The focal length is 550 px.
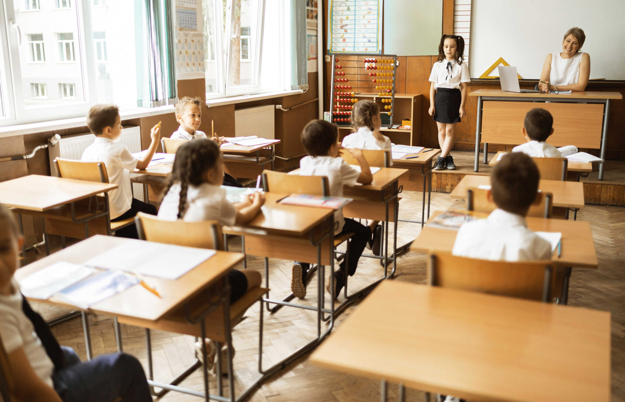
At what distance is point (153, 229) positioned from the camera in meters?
2.08

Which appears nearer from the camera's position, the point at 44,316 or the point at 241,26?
the point at 44,316

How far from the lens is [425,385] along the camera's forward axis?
116cm

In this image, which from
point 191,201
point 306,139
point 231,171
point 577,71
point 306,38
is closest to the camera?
point 191,201

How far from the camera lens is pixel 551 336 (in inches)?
53.6

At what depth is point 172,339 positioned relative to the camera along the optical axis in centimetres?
282

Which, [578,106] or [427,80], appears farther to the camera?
[427,80]

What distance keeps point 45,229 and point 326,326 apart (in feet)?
5.67

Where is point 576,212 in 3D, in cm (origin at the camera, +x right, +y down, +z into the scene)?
(172, 8, 360)

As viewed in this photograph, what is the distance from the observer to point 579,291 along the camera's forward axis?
346cm

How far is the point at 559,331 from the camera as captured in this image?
1391 mm

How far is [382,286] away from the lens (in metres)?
1.67

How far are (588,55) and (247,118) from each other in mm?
3575

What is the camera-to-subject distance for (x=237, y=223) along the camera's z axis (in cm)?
229

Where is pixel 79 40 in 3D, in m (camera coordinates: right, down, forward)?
(-1.83, -1.26, 4.32)

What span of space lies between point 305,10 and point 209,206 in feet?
17.5

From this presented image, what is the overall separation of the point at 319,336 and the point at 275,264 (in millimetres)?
1156

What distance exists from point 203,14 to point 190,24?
1.52 feet

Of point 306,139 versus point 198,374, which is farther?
point 306,139

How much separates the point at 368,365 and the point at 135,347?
1.85m

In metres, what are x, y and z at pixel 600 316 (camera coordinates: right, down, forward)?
(0.78, 0.31, 1.48)

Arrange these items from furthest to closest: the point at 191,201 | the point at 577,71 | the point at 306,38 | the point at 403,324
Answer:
the point at 306,38 > the point at 577,71 > the point at 191,201 > the point at 403,324

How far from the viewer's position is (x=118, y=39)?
4.73 m
